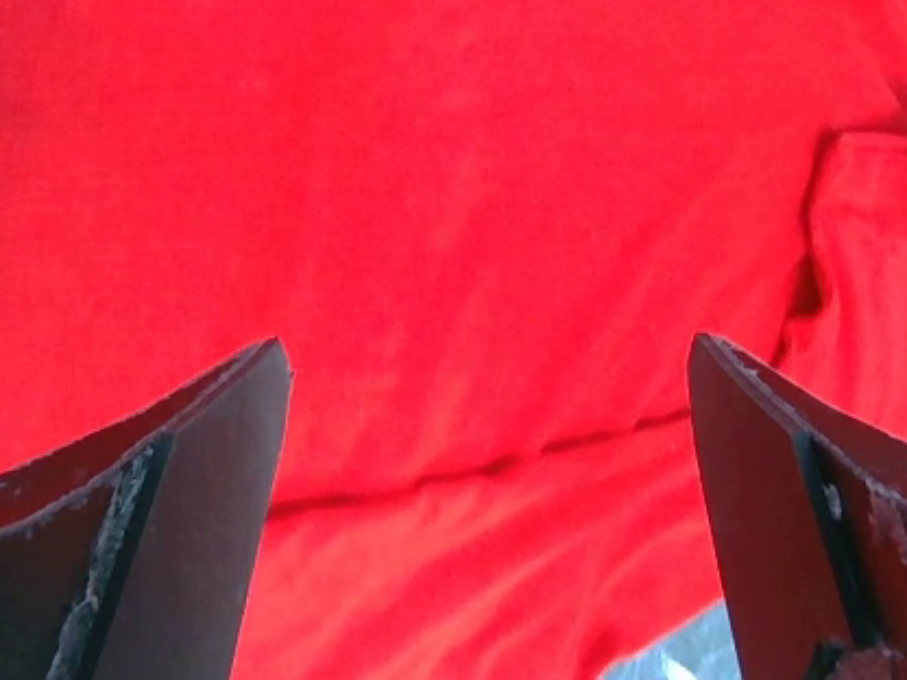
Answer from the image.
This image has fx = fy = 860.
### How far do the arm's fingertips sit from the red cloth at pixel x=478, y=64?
Approx. 13.6 cm.

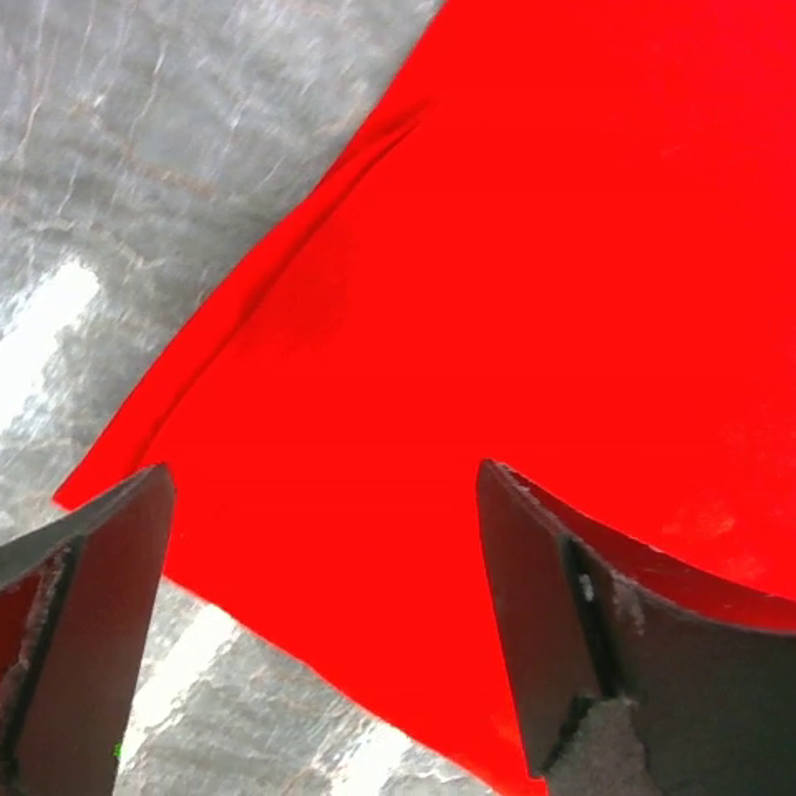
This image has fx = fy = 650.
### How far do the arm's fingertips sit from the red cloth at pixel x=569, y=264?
Approx. 11.0 cm.

